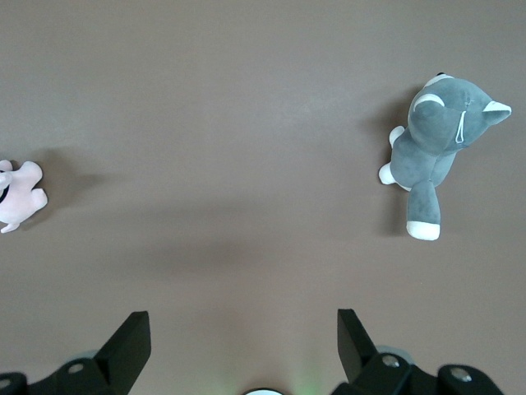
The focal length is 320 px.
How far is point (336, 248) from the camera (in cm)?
64.9
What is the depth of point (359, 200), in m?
0.632
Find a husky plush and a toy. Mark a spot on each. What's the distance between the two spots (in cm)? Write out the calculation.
Husky plush: at (452, 111), depth ≈ 45.8 cm
Toy: at (20, 201), depth ≈ 58.4 cm
Difference across the image ≈ 73.7 cm
Depth difference = 58.4 - 45.8 = 12.6 cm
Distance = √(difference across the image² + depth difference²) = √(73.7² + 12.6²) = 74.8 cm
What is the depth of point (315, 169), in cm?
62.4
